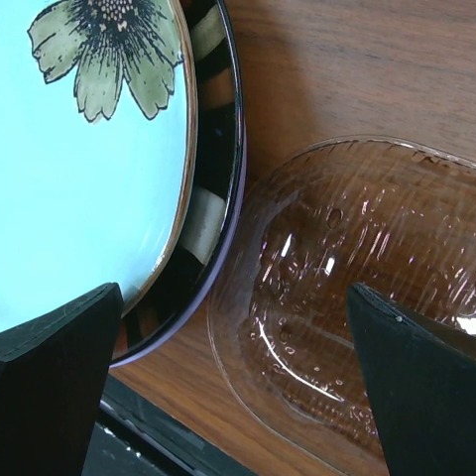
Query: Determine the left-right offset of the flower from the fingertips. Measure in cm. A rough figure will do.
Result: 5 centimetres left.
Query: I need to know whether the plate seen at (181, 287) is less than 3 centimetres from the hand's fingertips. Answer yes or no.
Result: Yes.
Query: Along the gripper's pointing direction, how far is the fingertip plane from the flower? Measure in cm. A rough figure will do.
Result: 8 centimetres.
